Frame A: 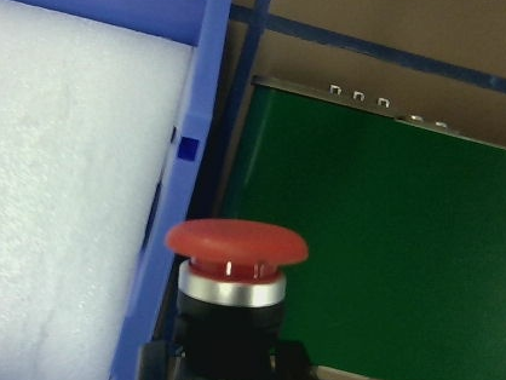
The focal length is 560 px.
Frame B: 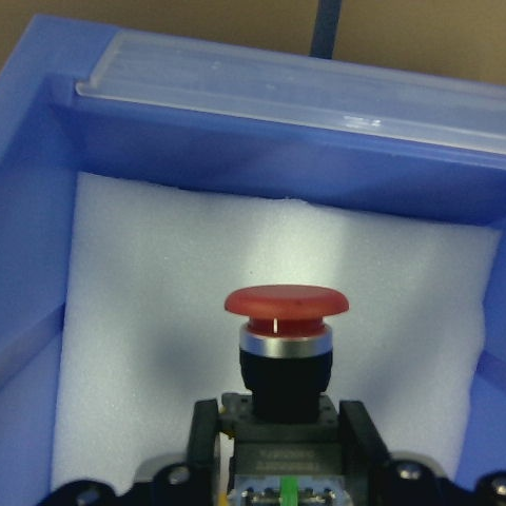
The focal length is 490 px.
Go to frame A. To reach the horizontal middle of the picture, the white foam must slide right.
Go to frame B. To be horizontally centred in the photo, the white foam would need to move right.
